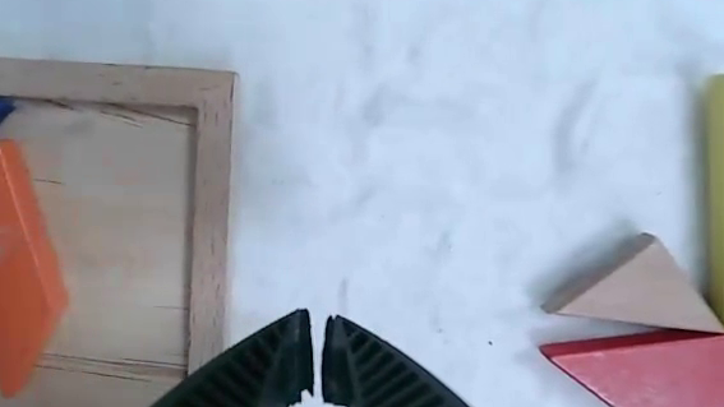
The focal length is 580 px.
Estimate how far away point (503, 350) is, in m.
0.166
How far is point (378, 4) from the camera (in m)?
0.150
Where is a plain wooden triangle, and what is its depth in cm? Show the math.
Pixel: (640, 291)
Opposite edges: (633, 323), (645, 232)
Apparent size = √((645 − 633)² + (323 − 232)²) = 92 px
True size ≈ 2.4 cm
Depth = focal length × true size / apparent size = 580 × 2.4 / 92 = 15.1 cm
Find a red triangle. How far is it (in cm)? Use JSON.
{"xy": [665, 392], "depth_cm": 15.7}
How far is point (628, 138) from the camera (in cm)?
15.2
